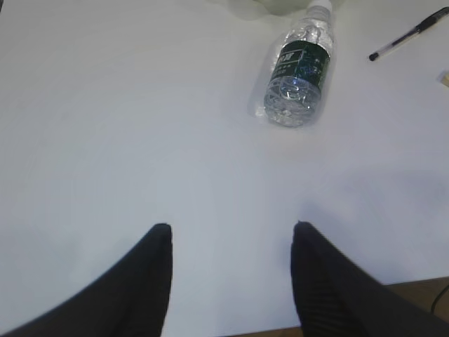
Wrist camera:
Input: From the wrist cam's point of view, where is the eraser seen at (445, 78) relative to the gripper's aim, horizontally and vertically?
a. right 10 inches, up 0 inches
b. left 10 inches, up 0 inches
Output: a
Input: After a 5 inches push forward along its pointing axis, is the end effector still shy of the eraser seen at (445, 78)?
a. Yes
b. No
Output: a
